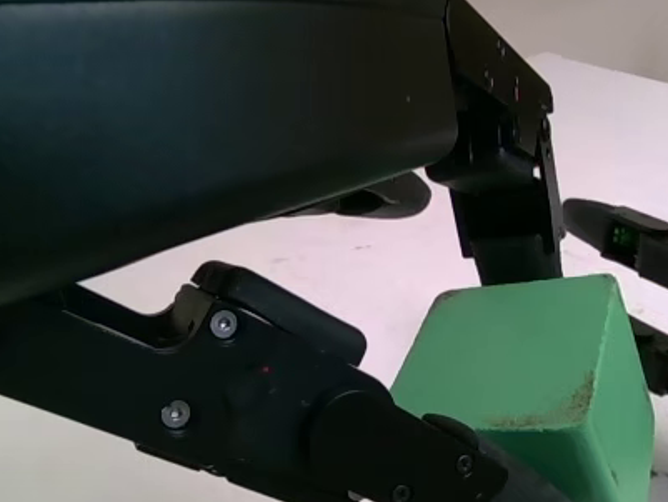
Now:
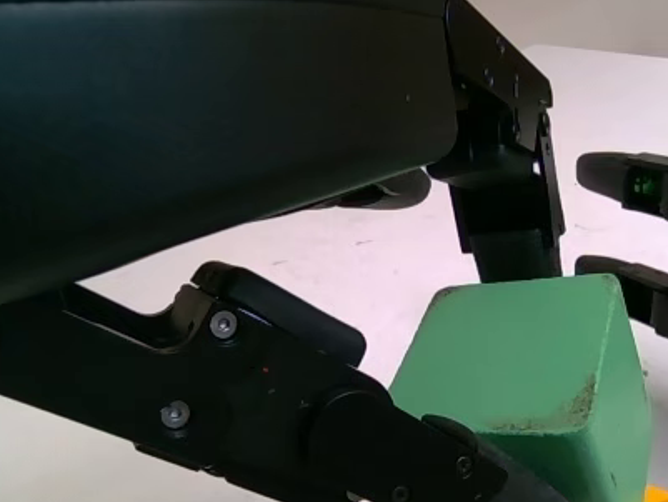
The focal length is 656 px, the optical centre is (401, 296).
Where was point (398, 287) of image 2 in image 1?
[391, 299]
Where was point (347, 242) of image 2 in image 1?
[344, 247]
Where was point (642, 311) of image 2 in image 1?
hidden
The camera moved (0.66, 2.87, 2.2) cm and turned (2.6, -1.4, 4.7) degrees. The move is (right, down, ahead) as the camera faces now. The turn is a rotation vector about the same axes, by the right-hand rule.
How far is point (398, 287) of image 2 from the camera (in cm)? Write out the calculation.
Same point in image 1: (391, 299)
Lens distortion: small
Corrected for the turn = (391, 299) rotated by (-2.6, 1.4, -4.7) degrees = (409, 329)
Disparity in y = 329 - 287 = 42 px
Pixels from centre = 329 - 296 = 33 px
Depth = (focal length * move down - pixels from centre * move ahead) / disparity = (656 * 2.87 - 33 * 2.2) / 42 = (1882.72 - 72.6) / 42 = 1810.12 / 42 = 43.1 cm
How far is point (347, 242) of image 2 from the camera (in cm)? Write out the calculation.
Same point in image 1: (344, 247)
Lens distortion: small
Corrected for the turn = (344, 247) rotated by (-2.6, 1.4, -4.7) degrees = (358, 281)
Disparity in y = 281 - 242 = 39 px
Pixels from centre = 281 - 296 = -15 px
Depth = (focal length * move down - pixels from centre * move ahead) / disparity = (656 * 2.87 - (-15) * 2.2) / 39 = (1882.72 - (-33)) / 39 = 1915.72 / 39 = 49.1 cm
